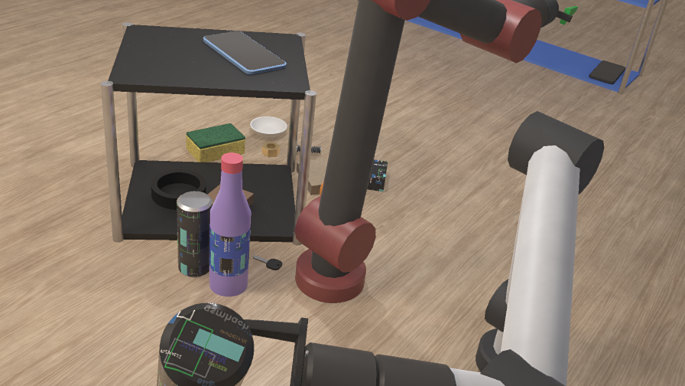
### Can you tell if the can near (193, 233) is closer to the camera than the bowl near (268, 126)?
yes

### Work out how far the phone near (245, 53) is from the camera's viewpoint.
Estimated at 1.22 m.

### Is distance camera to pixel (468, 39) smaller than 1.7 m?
yes

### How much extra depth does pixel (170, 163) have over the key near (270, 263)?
Around 0.21 m, I think.

